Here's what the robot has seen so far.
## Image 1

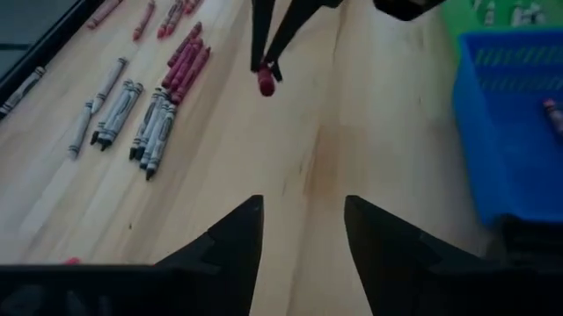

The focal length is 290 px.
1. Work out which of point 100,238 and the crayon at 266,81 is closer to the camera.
the crayon at 266,81
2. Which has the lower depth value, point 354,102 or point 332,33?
point 354,102
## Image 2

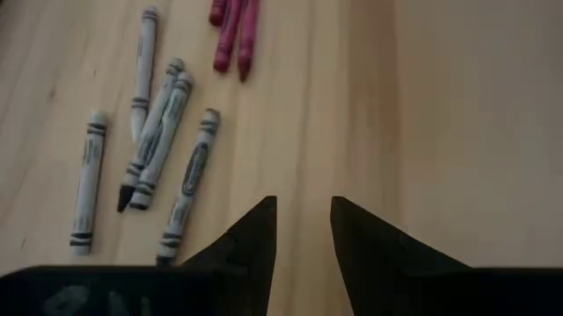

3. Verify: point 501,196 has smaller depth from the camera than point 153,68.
yes
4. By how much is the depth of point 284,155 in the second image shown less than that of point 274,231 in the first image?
0.070 m
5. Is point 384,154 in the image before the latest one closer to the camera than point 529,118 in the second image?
no
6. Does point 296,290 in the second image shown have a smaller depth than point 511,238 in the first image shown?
yes
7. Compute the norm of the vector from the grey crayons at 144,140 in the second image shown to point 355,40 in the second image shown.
0.130 m
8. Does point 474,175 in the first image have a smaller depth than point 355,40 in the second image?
no
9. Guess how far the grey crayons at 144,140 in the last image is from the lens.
0.151 m
